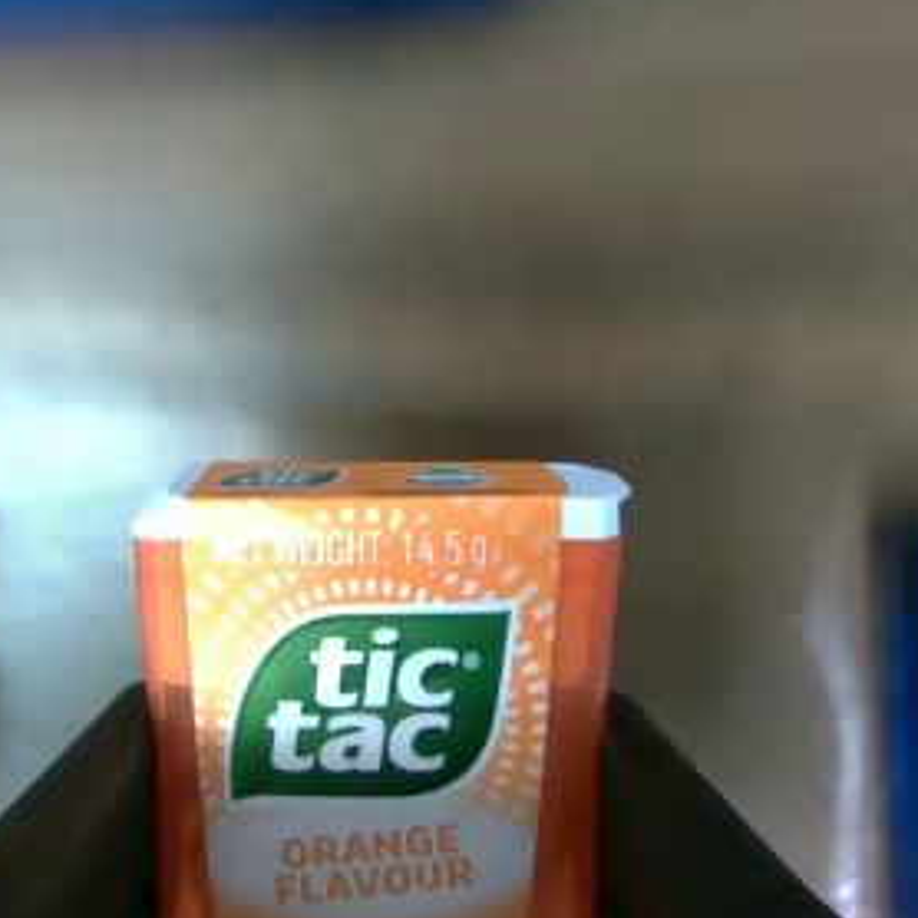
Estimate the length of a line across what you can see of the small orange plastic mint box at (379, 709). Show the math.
Real size ≈ 3.0 cm
Edges: (153, 709), (602, 709)
Size in the image = 602 − 153 = 449 px
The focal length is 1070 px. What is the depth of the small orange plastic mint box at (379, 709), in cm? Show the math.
Depth = focal length × real size / size in the image = 1070 × 3.0 / 449 = 7.1 cm
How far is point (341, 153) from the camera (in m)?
0.163
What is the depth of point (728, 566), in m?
0.165
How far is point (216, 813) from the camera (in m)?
0.074
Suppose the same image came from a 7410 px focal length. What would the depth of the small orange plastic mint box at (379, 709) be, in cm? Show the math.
Depth = focal length × real size / size in the image = 7410 × 3.0 / 449 = 49.5 cm
